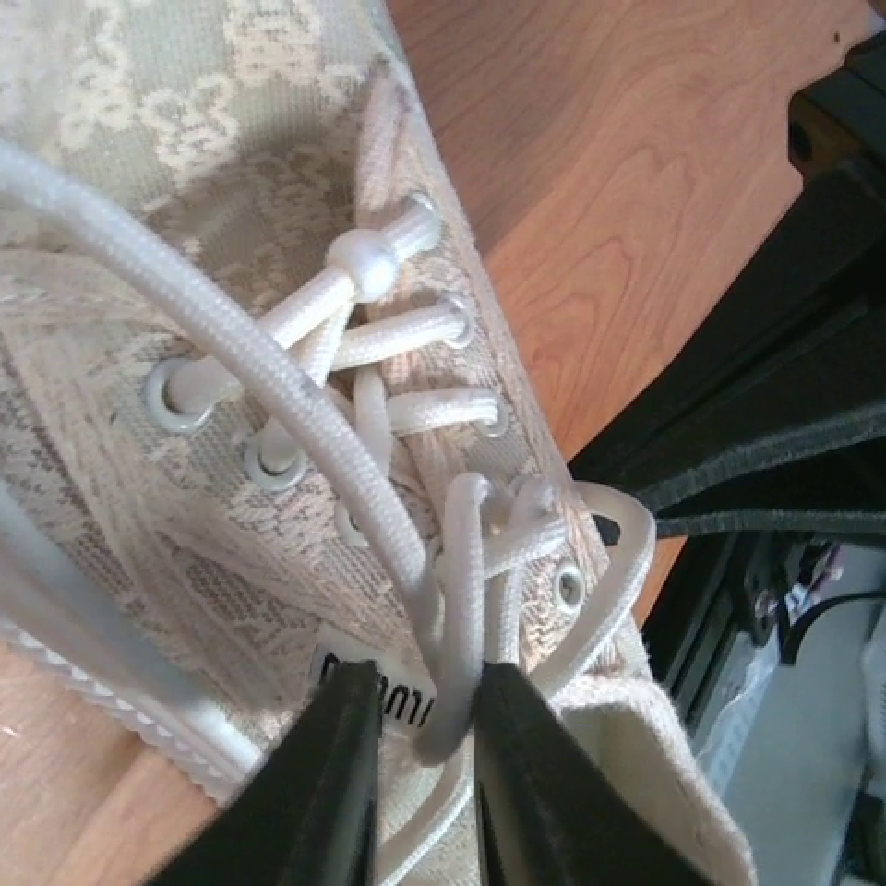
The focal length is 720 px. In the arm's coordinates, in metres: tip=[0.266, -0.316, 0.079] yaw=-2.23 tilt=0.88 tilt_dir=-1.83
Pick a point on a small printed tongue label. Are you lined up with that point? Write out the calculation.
Small printed tongue label: pixel (407, 693)
Where the gripper would land if lowered straight down: (428, 706)
Offset right in the picture ≈ 0.005 m (measured parallel to the ground, though from here the point appears left of the landing spot)
Offset up in the picture ≈ -0.003 m
Picture right, in the arm's axes = (cos(yaw), sin(yaw)) = (cos(-2.23), sin(-2.23)) = (-0.612, -0.790)
Picture up, in the arm's axes = (-sin(yaw), cos(yaw)) = (0.790, -0.612)
Move = offset right * picture right + offset up * picture up = 0.005 * (-0.612, -0.790) + (-0.003) * (0.790, -0.612) = (-0.005, -0.002) m
New position = tip + move = (0.266, -0.316) + (-0.005, -0.002) = (0.261, -0.318) m
Distance to move = sqrt((-0.005)^2 + (-0.002)^2) = 0.005 m
Lined up (within 0.02 m)? 0.005 < 0.02, so yes
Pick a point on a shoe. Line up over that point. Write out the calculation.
Shoe: pixel (194, 416)
Where the gripper would land if lowered straight down: (428, 706)
Offset right in the picture ≈ -0.020 m
Offset up in the picture ≈ 0.039 m
Picture right, in the arm's axes = (cos(yaw), sin(yaw)) = (cos(-2.23), sin(-2.23)) = (-0.612, -0.790)
Picture up, in the arm's axes = (-sin(yaw), cos(yaw)) = (0.790, -0.612)
Move = offset right * picture right + offset up * picture up = -0.020 * (-0.612, -0.790) + 0.039 * (0.790, -0.612) = (0.043, -0.008) m
New position = tip + move = (0.266, -0.316) + (0.043, -0.008) = (0.309, -0.324) m
Distance to move = sqrt(0.043^2 + (-0.008)^2) = 0.044 m
Already lined up (within 0.02 m)? 0.044 >= 0.02, so no
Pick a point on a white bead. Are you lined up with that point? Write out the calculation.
White bead: pixel (362, 253)
Where the gripper would land if lowered straight down: (428, 706)
Offset right in the picture ≈ -0.002 m
Offset up in the picture ≈ 0.059 m
Picture right, in the arm's axes = (cos(yaw), sin(yaw)) = (cos(-2.23), sin(-2.23)) = (-0.612, -0.790)
Picture up, in the arm's axes = (-sin(yaw), cos(yaw)) = (0.790, -0.612)
Move = offset right * picture right + offset up * picture up = -0.002 * (-0.612, -0.790) + 0.059 * (0.790, -0.612) = (0.048, -0.035) m
New position = tip + move = (0.266, -0.316) + (0.048, -0.035) = (0.314, -0.351) m
Distance to move = sqrt(0.048^2 + (-0.035)^2) = 0.059 m
Lined up (within 0.02 m)? 0.059 >= 0.02, so no
